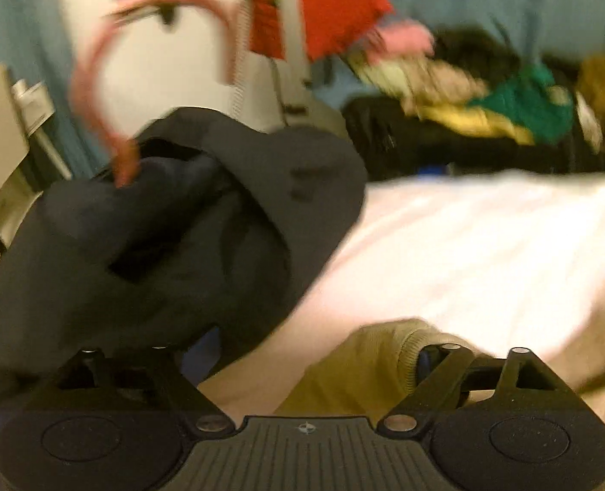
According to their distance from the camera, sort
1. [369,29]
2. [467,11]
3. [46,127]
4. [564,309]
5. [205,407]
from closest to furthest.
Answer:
1. [205,407]
2. [564,309]
3. [369,29]
4. [467,11]
5. [46,127]

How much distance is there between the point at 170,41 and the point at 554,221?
4.103 feet

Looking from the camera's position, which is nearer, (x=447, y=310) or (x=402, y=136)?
(x=447, y=310)

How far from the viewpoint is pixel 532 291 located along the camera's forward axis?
19.7 centimetres

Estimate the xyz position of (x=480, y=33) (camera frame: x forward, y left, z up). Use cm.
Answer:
(76.9, -59.3, 71.9)

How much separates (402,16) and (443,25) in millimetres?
163

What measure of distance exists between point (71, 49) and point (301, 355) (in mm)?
1436

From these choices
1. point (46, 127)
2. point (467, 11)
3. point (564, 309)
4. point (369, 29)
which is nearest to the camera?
point (564, 309)

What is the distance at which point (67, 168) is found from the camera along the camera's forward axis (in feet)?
3.750

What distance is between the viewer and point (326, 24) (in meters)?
0.640

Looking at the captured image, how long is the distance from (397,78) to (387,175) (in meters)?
0.300

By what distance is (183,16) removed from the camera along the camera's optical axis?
0.871 m

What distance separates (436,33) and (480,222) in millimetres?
921

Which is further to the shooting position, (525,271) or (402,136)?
(402,136)

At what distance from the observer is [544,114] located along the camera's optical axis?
2.095 ft

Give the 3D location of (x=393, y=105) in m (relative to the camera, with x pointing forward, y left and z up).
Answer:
(0.782, -0.244, 0.382)

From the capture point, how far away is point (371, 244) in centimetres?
23.1

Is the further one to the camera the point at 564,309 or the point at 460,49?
the point at 460,49

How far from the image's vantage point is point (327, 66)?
88.7cm

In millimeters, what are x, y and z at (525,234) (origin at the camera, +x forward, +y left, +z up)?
(231, -197, 11)

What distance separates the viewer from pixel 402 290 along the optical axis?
0.207 meters

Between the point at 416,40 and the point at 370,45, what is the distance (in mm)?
149

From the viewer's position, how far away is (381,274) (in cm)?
21.5
